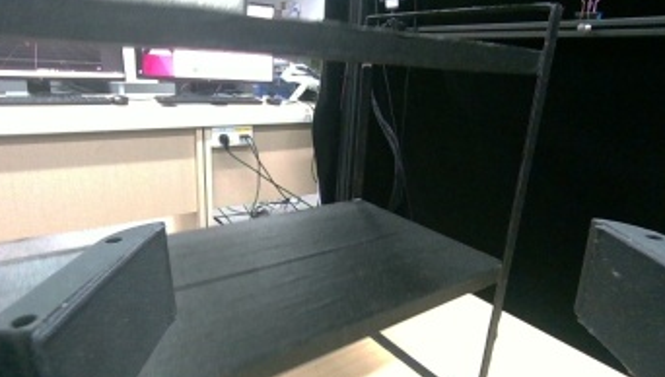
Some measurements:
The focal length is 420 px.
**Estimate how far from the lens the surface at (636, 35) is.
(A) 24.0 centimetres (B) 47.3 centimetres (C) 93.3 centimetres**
C

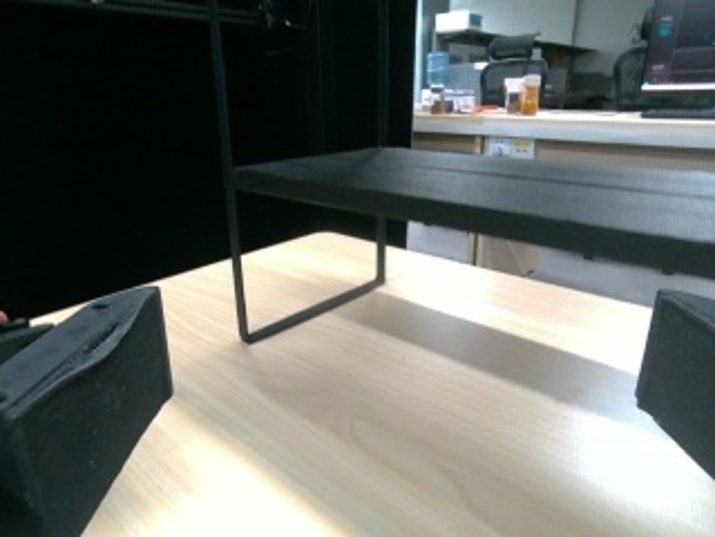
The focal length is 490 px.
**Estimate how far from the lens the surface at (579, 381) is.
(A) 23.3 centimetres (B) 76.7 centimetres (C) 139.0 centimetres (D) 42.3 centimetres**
D

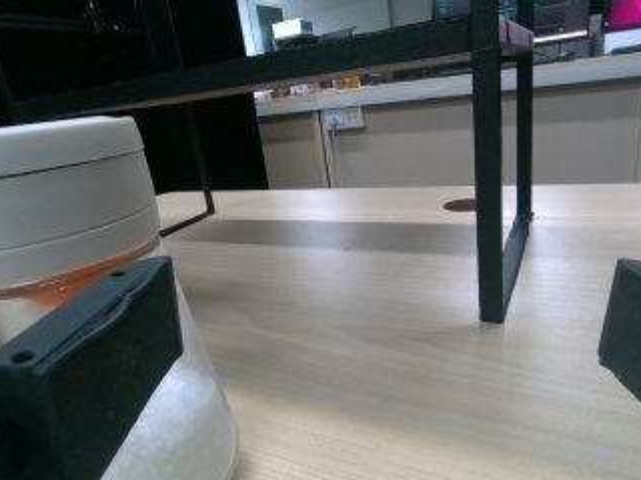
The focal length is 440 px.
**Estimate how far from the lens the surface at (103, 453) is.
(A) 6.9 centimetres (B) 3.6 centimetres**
A

